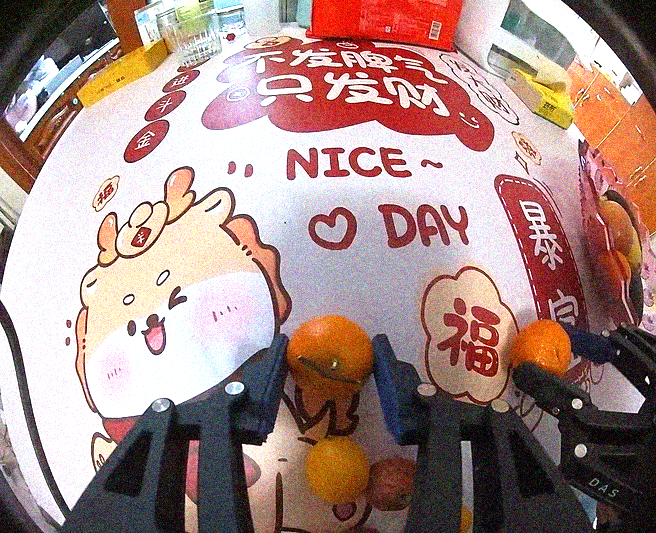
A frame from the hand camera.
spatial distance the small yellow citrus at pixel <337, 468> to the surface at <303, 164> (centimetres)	18.5
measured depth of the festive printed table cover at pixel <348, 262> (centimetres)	14.6
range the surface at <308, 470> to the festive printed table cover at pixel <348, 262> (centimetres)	11.4
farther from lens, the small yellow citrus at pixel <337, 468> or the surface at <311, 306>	surface at <311, 306>
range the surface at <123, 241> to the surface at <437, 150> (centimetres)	26.5
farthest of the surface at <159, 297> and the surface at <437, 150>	surface at <437, 150>
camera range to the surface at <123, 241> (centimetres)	14.3
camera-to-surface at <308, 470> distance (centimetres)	9.2
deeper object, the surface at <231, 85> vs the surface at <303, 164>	surface at <231, 85>
